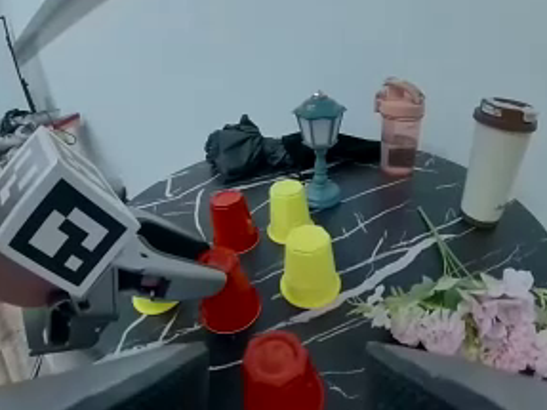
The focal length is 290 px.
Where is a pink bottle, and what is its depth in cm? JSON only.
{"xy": [403, 105], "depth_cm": 49.4}
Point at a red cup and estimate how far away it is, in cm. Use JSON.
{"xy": [283, 389], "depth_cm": 18.6}
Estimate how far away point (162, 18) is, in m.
0.934
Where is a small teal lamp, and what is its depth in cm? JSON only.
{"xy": [317, 115], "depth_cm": 41.0}
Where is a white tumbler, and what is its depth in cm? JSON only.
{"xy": [504, 128], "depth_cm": 31.4}
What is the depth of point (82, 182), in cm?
14.2
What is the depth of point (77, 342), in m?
0.186
